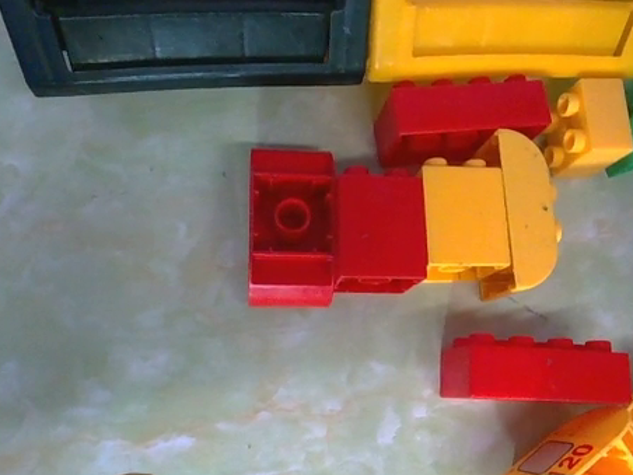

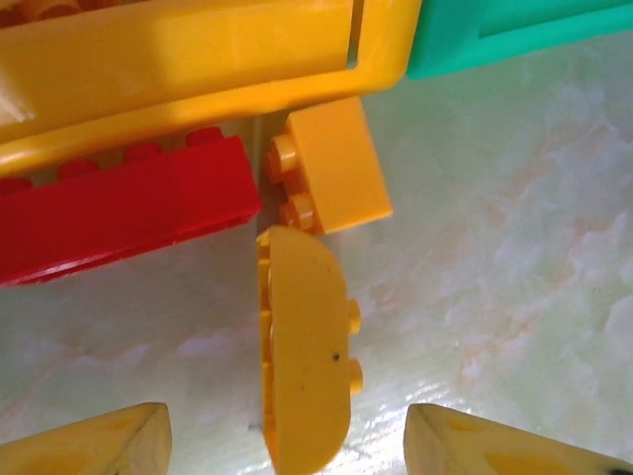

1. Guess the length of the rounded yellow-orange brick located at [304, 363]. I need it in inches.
2.3 inches
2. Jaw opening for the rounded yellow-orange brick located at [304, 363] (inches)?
0.9 inches
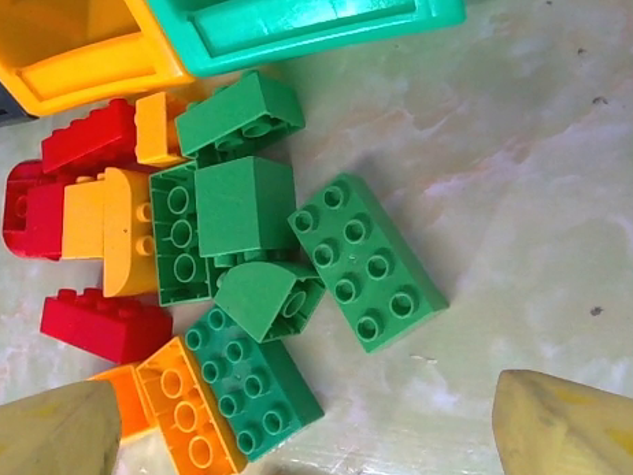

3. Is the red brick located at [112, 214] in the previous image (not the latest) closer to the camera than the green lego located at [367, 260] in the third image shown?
yes
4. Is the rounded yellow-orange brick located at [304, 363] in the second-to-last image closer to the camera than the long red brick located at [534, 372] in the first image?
yes
